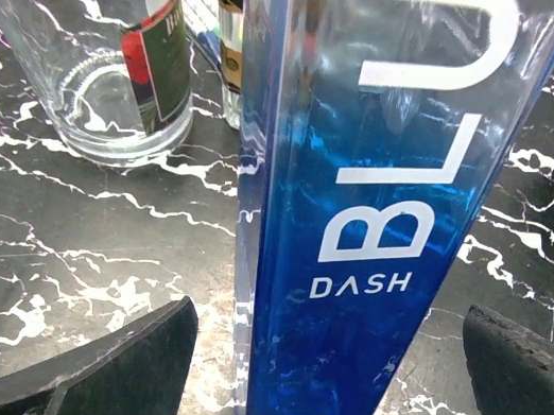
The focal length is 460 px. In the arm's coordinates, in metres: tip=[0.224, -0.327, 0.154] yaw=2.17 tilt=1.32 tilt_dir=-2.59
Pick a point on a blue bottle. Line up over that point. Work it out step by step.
Blue bottle: pixel (393, 84)
Spot straight below the gripper: (326, 313)
Error right in the image ≈ -0.003 m
Error up in the image ≈ 0.019 m
Image right, in the arm's axes = (cos(yaw), sin(yaw)) = (cos(2.17), sin(2.17)) = (-0.564, 0.826)
Image up, in the arm's axes = (-sin(yaw), cos(yaw)) = (-0.826, -0.564)
Move = error right × image right + error up × image up = -0.003 × (-0.564, 0.826) + 0.019 × (-0.826, -0.564) = (-0.014, -0.013) m
New position = tip + move = (0.224, -0.327) + (-0.014, -0.013) = (0.210, -0.340) m
Length of the move = √((-0.014)² + (-0.013)²) = 0.019 m
Lined up before moving (within 0.02 m)? 0.019 < 0.02, so yes
